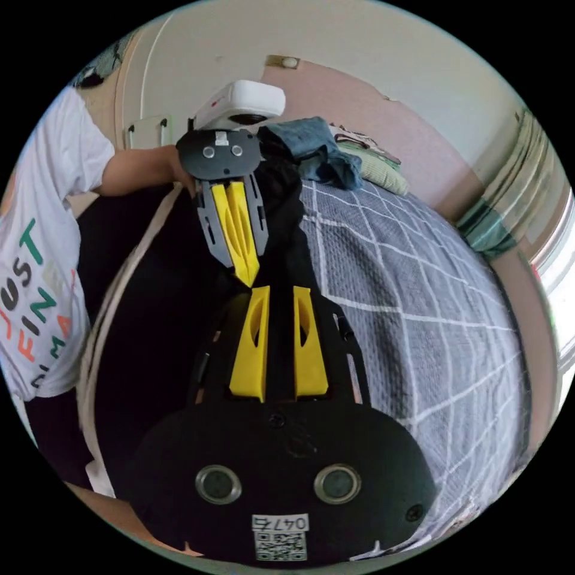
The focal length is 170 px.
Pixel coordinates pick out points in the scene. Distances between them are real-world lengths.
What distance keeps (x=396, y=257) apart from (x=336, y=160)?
36.5 cm

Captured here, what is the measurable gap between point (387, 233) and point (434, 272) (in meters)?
0.20

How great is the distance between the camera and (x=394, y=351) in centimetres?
23.9

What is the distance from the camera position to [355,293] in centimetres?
29.4

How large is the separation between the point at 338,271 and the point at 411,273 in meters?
0.24

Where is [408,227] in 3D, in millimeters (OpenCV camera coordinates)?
(472, -258, 536)

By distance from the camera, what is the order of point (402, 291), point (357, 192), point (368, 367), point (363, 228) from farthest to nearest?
point (357, 192) → point (363, 228) → point (402, 291) → point (368, 367)

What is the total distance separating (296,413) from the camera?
0.05 meters

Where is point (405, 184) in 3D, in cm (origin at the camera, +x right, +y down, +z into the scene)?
(65.4, -60.9, 69.0)

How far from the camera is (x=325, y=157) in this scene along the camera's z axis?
439 mm

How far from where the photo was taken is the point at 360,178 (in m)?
0.48

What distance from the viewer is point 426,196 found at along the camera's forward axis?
1017mm

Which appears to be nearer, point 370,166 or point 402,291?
point 402,291

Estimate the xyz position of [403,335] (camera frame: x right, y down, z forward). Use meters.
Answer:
(0.206, 0.076, 0.255)

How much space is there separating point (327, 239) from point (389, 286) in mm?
163

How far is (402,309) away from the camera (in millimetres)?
303

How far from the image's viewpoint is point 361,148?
614 mm

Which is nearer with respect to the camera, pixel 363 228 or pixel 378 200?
pixel 363 228

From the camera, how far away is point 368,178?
0.69 metres

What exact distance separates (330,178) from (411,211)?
1.775 feet

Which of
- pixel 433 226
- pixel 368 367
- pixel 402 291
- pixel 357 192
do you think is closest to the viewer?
pixel 368 367

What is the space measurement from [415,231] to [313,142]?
554mm

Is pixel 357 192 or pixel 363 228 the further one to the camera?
pixel 357 192
